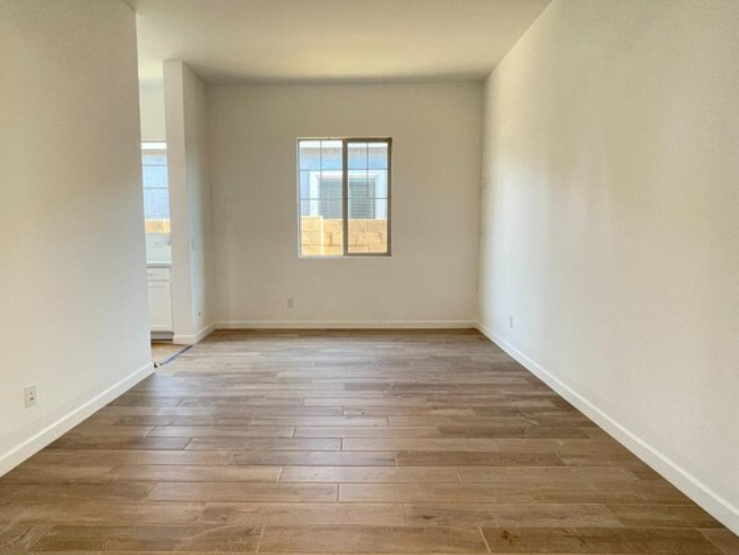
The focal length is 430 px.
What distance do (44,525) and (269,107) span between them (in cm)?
456

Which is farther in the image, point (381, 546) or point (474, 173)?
point (474, 173)

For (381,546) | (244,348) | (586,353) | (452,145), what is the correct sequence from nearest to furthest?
(381,546), (586,353), (244,348), (452,145)

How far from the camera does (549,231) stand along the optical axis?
3.32 m

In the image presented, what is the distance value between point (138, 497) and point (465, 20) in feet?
12.9

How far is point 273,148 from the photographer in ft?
16.9

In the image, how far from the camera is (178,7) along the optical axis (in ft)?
10.6

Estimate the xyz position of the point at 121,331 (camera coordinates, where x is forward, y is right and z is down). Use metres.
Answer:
(3.08, -1.81, 0.39)

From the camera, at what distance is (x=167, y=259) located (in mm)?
4942

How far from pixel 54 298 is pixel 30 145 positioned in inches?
32.9

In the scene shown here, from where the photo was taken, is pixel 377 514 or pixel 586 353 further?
pixel 586 353

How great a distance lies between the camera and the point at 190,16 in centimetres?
337

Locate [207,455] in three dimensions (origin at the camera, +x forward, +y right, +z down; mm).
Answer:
(2223, -847, 927)

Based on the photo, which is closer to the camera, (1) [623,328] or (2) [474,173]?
(1) [623,328]

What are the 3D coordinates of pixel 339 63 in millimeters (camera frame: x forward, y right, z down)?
(4434, -319, -2207)

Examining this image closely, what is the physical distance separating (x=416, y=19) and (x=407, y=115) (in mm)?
1650

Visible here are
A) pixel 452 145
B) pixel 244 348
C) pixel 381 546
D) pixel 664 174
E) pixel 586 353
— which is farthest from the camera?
pixel 452 145

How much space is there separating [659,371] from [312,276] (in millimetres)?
3857

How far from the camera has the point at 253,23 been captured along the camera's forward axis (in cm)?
350

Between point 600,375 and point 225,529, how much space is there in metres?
2.20

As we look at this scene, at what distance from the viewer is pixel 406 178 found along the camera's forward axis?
523cm

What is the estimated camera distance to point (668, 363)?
207 cm

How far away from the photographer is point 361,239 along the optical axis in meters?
5.42
